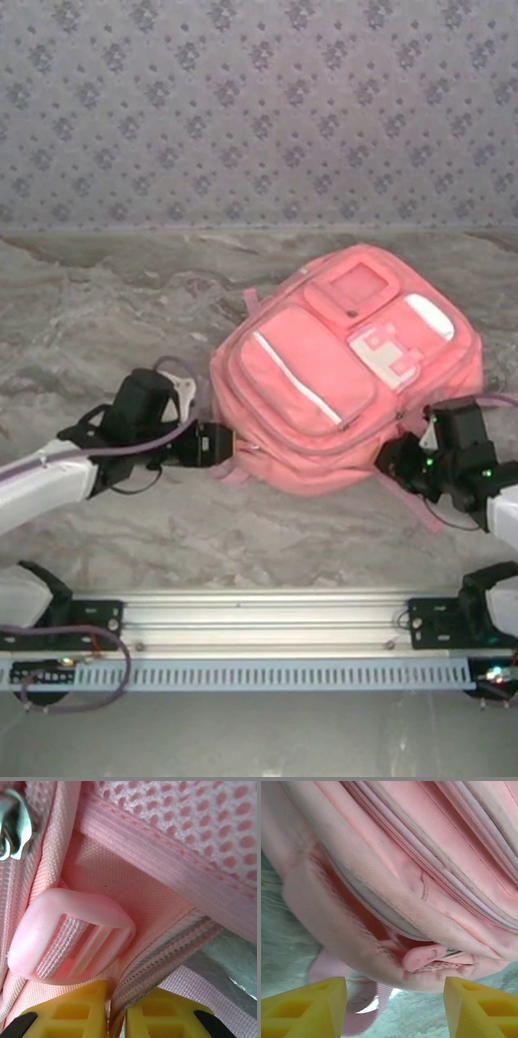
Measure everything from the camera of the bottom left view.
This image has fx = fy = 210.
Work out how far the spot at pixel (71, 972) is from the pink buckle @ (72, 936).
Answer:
Roughly 1.7 centimeters.
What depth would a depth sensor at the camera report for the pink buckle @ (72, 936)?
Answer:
Roughly 6.9 centimeters.
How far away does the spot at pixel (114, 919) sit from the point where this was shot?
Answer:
Roughly 7.2 centimeters.
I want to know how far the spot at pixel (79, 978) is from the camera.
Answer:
Roughly 8.0 centimeters.
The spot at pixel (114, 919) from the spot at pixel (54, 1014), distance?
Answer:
Roughly 3.6 centimeters.
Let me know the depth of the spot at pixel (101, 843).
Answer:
Roughly 6.9 centimeters.
